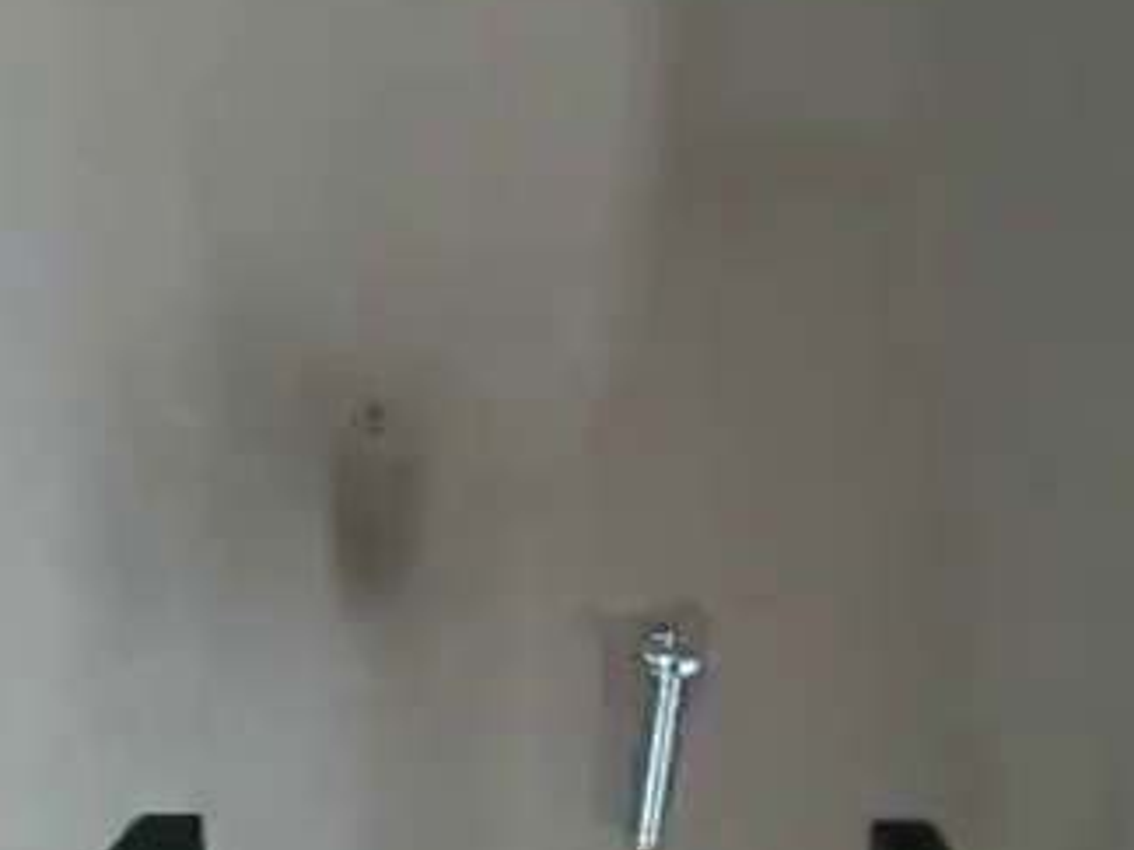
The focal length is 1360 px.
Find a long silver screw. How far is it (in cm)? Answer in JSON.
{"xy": [673, 659], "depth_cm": 19.3}
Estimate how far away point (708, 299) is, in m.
0.184
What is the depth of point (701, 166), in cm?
18.0
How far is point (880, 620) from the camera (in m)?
0.193
